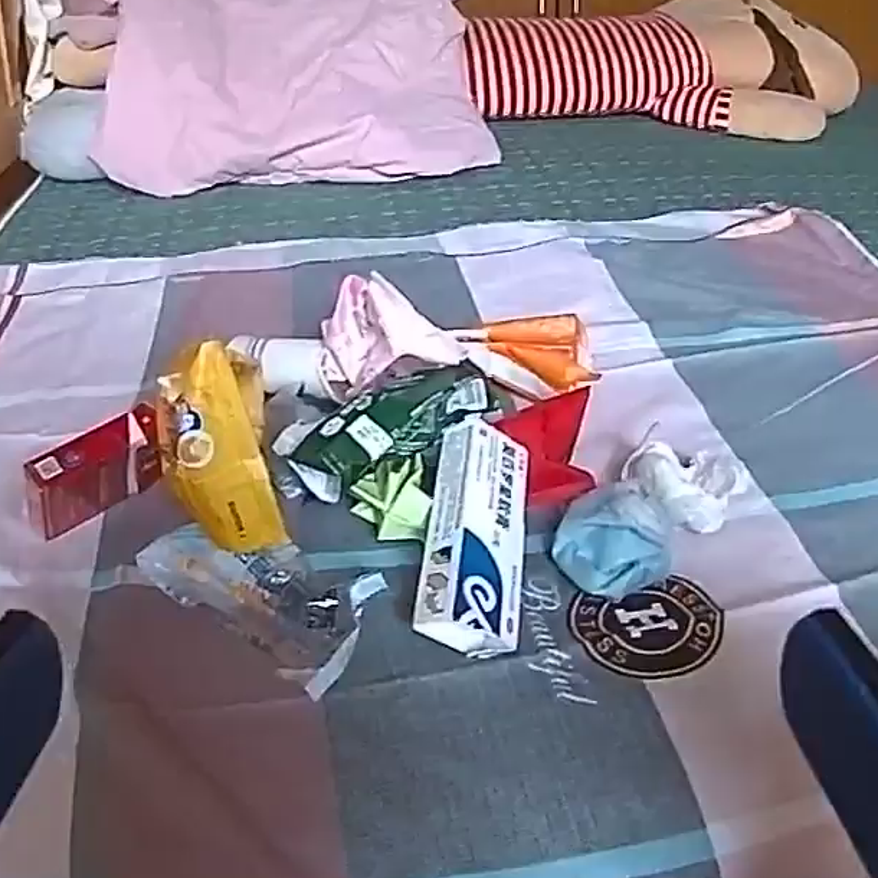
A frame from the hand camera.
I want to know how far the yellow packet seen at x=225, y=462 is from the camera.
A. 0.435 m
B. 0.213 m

A. 0.435 m

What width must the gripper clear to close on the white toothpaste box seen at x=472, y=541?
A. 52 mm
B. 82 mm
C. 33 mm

A. 52 mm

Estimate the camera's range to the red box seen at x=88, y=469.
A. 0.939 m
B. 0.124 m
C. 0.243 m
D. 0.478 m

D. 0.478 m

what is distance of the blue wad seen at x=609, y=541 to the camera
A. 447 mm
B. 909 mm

A. 447 mm

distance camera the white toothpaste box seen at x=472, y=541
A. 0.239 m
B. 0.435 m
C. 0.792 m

B. 0.435 m

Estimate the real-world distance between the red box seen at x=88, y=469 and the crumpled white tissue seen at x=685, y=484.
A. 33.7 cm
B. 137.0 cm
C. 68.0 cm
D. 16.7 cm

A. 33.7 cm

